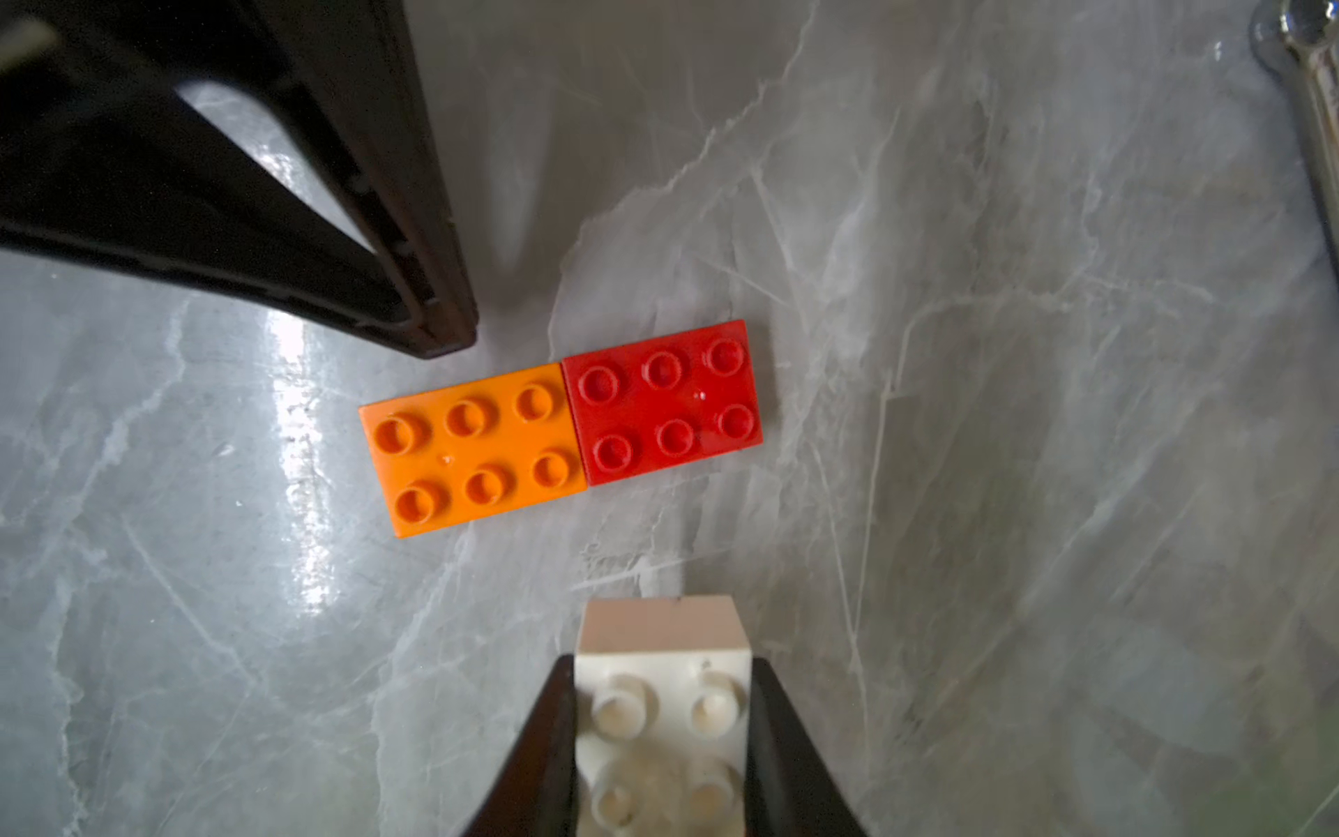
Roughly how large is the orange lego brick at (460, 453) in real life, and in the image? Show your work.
Real span ~ 4.7 cm
Opposite edges: (377, 473), (574, 426)
Span in pixels = sqrt((574 - 377)**2 + (473 - 426)**2) = 203 px
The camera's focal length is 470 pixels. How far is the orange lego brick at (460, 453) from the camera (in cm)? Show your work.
Distance from the camera = focal length * real span / span in pixels = 470 * 4.7 / 203 = 10.9 cm
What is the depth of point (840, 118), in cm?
13.7
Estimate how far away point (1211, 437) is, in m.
0.176
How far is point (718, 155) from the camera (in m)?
0.133
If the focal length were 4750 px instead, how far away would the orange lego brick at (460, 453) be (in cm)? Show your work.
Distance from the camera = focal length * real span / span in pixels = 4750 * 4.7 / 203 = 110.0 cm
